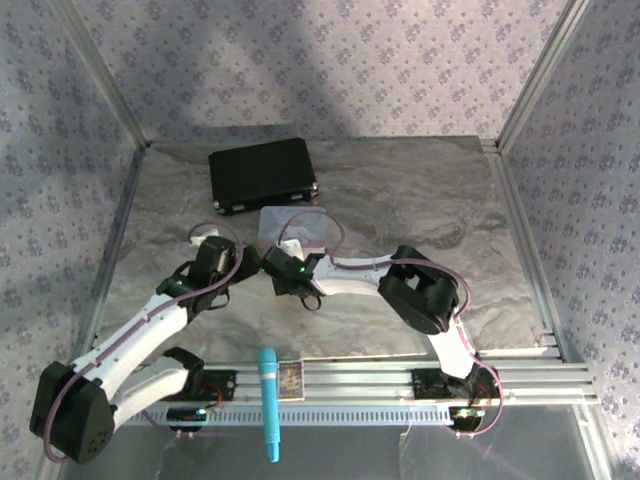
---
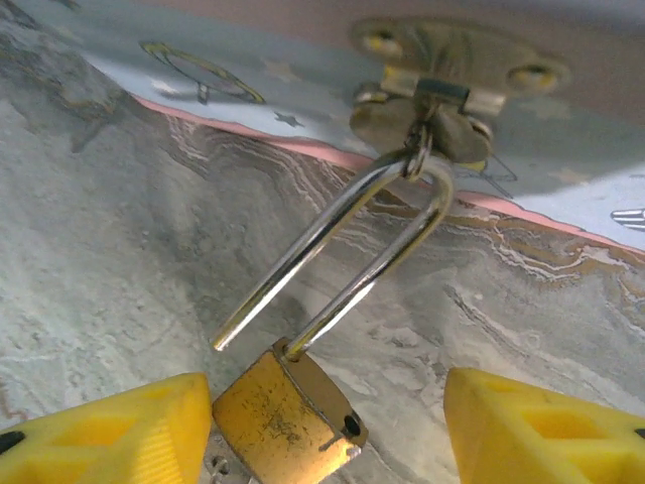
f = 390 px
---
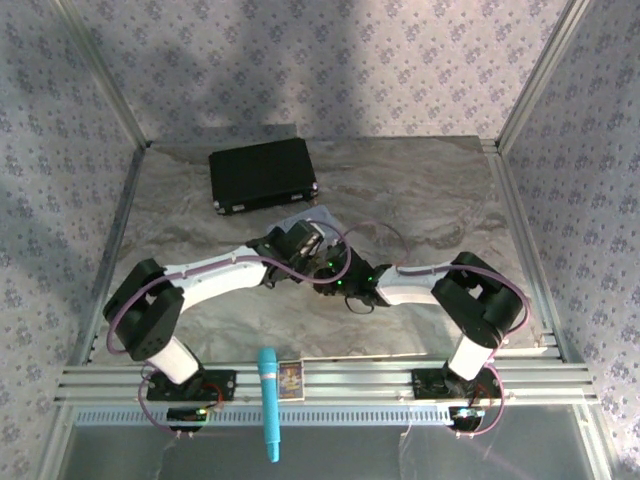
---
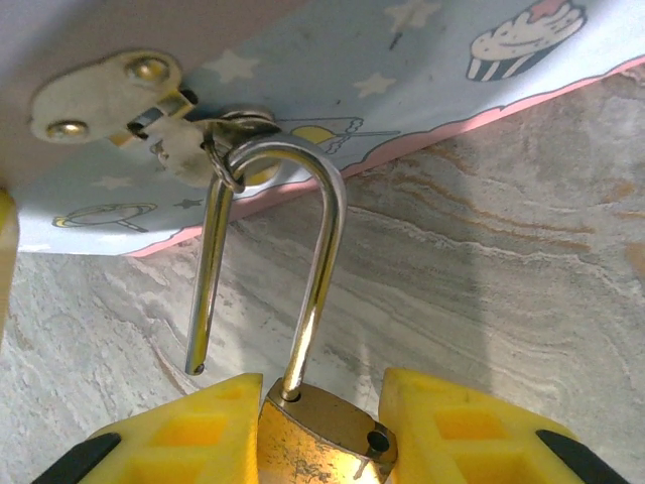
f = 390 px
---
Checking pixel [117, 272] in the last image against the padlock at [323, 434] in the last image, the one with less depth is the padlock at [323, 434] in the last image.
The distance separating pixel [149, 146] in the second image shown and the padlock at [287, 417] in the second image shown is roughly 0.08m.
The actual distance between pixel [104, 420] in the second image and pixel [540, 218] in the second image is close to 0.10m.
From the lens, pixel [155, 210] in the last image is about 0.09m away.
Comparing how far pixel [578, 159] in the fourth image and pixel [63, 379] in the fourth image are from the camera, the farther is pixel [63, 379] in the fourth image.
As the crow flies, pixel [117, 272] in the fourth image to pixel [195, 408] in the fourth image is 0.09m.
